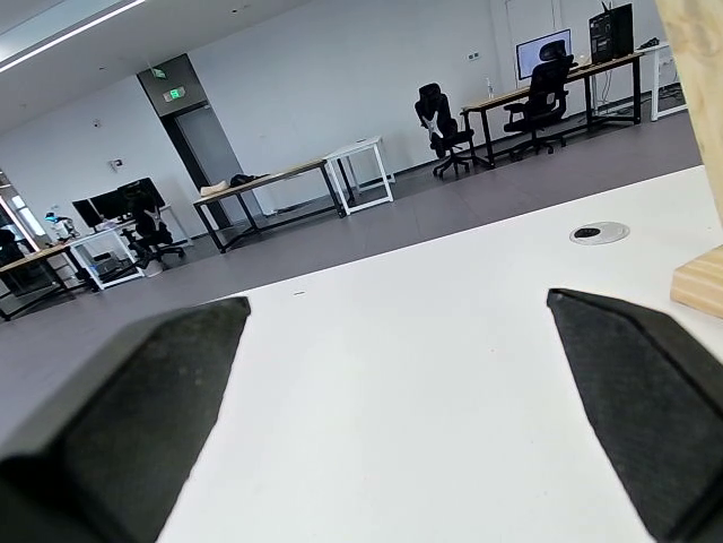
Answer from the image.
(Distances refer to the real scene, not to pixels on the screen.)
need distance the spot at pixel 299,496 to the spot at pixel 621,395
0.218 m
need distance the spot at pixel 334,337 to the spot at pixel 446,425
0.180 m
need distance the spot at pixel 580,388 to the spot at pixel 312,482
0.204 m
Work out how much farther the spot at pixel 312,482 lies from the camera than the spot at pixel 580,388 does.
0.147 m
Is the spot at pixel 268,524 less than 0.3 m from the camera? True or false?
true
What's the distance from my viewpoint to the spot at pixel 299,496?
0.224 m
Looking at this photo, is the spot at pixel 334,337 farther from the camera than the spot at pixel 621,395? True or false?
true
